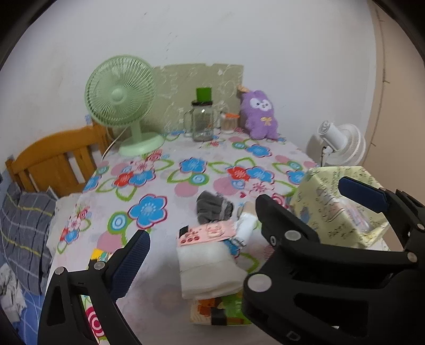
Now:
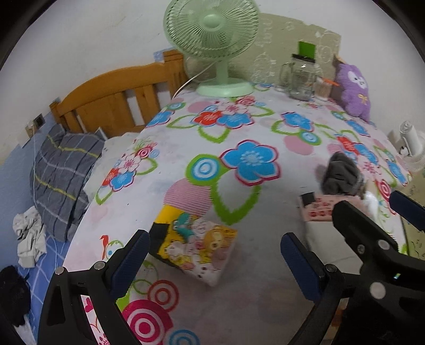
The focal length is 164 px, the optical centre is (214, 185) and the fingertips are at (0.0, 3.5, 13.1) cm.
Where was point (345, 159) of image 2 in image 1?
[206, 196]
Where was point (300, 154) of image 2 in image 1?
[185, 197]
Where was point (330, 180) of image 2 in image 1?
[198, 214]
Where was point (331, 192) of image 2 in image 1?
[203, 222]
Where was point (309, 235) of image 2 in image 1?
[178, 256]
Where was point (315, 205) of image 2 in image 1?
[186, 234]
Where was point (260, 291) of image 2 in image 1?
[153, 294]
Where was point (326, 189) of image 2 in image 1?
[200, 221]
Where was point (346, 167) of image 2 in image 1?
[208, 202]
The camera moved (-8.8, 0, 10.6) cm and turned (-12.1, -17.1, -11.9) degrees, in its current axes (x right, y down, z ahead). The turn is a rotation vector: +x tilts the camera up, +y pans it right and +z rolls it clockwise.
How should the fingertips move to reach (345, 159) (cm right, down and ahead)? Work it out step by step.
In image 1: (206, 196)
Lens distortion: too large to triangulate
Estimated depth ≈ 15.0 cm
Right of the camera ≈ 15.9 cm
Down from the camera ≈ -3.2 cm
Offset = (right, down, depth) - fingertips = (15.9, -3.2, 15.0) - (0.0, 3.5, 13.1) = (15.9, -6.7, 1.9) cm
Between the fingers? no
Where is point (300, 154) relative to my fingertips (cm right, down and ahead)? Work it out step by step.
In image 1: (185, 197)
Lens distortion: too large to triangulate
Estimated depth ≈ 22.7 cm
Right of the camera ≈ 13.4 cm
Down from the camera ≈ -4.8 cm
Offset = (right, down, depth) - fingertips = (13.4, -4.8, 22.7) - (0.0, 3.5, 13.1) = (13.4, -8.3, 9.6) cm
Between the fingers? no
